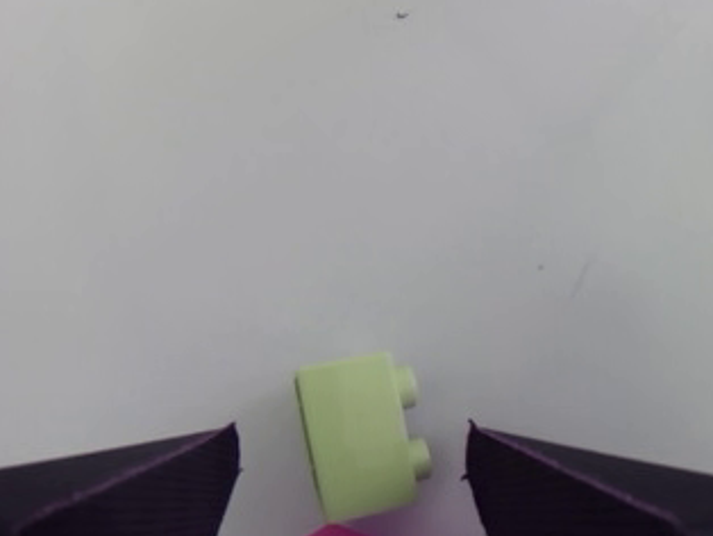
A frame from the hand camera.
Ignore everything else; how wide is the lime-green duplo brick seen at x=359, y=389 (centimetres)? 1.9 centimetres
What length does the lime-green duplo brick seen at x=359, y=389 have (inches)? 1.2 inches
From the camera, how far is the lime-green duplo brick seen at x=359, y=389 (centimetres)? 9.7 centimetres
